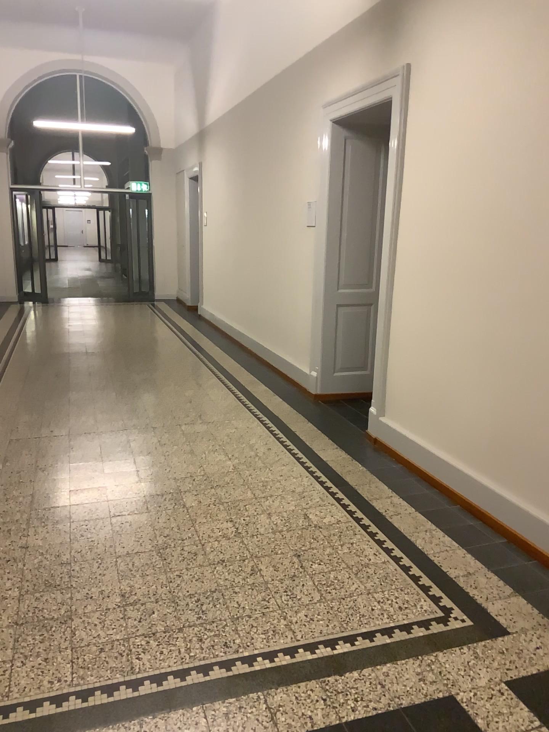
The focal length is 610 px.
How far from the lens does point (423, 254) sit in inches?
148

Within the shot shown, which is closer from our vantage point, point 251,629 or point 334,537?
point 251,629

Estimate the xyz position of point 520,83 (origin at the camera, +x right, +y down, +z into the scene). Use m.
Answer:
(1.17, -1.31, 2.88)

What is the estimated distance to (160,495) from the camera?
345 centimetres

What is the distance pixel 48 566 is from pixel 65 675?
0.73 m

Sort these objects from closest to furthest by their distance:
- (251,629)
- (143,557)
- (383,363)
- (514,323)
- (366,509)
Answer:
(251,629)
(143,557)
(514,323)
(366,509)
(383,363)

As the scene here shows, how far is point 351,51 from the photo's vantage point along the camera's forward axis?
4.52 metres

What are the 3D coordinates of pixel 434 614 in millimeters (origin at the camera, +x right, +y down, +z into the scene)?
(644, 1026, 2426)

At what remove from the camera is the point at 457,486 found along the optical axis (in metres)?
3.50

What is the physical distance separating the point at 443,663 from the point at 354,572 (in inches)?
24.9

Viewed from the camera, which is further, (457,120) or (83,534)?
(457,120)

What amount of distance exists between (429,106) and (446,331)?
134cm

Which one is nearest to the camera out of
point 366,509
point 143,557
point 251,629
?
point 251,629

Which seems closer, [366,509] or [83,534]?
[83,534]

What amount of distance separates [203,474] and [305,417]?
141 centimetres

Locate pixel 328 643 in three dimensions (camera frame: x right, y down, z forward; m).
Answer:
(0.21, 1.06, 2.25)

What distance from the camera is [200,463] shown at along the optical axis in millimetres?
3918

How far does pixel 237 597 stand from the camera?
99.5 inches

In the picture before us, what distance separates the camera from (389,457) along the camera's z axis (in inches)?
162

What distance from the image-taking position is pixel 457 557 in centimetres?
285

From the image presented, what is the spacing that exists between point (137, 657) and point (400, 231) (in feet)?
9.45

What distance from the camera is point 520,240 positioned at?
9.57ft

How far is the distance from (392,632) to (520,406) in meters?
1.30
